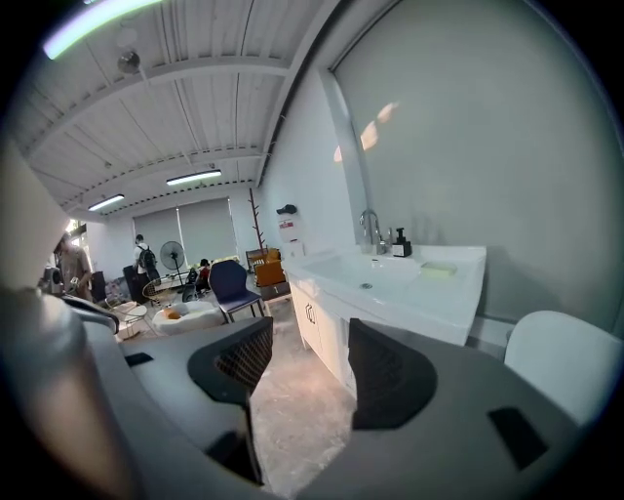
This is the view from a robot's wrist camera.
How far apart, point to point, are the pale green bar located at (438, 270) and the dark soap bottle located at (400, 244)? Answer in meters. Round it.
My estimate is 0.24 m.
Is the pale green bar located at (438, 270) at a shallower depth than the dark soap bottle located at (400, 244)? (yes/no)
yes
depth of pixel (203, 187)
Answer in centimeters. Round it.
Close to 373 cm.
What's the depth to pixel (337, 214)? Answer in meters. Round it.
I'd say 1.19 m.
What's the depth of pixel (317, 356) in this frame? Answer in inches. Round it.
The camera is 40 in from pixel (317, 356).
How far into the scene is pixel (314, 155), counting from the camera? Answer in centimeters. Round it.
It's roughly 132 cm from the lens.
